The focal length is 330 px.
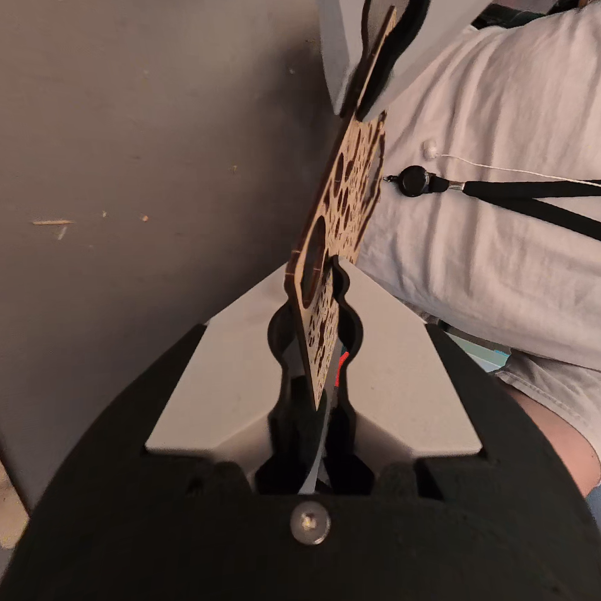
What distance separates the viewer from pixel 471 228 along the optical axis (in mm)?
341

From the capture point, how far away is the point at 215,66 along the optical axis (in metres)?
0.12

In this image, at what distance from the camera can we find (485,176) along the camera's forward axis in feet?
1.04

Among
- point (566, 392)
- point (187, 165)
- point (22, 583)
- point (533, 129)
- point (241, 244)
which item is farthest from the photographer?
point (566, 392)

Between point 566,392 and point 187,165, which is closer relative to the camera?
point 187,165

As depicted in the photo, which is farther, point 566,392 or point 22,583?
point 566,392

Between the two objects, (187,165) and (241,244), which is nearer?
(187,165)

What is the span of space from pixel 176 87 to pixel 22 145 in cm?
5.0

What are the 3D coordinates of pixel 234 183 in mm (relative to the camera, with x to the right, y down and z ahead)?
(-28, -52, 149)

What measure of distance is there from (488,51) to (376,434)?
414 mm

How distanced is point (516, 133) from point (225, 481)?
1.222 ft

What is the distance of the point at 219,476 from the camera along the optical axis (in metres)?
0.06

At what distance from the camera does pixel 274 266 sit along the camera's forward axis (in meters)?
0.19

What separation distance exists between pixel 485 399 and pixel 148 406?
2.90 inches

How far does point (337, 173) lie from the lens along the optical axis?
124 millimetres

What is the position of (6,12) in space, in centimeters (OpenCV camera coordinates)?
(-6.8, -6.7, 8.0)

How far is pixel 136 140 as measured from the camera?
0.11m

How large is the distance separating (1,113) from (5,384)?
77mm

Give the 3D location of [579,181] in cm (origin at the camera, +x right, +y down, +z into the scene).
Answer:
(25.5, -10.9, 28.3)

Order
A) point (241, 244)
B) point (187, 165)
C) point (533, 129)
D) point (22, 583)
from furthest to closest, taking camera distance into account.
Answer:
1. point (533, 129)
2. point (241, 244)
3. point (187, 165)
4. point (22, 583)

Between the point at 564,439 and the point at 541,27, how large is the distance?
392 mm

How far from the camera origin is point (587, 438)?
29.0cm

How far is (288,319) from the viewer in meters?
0.11
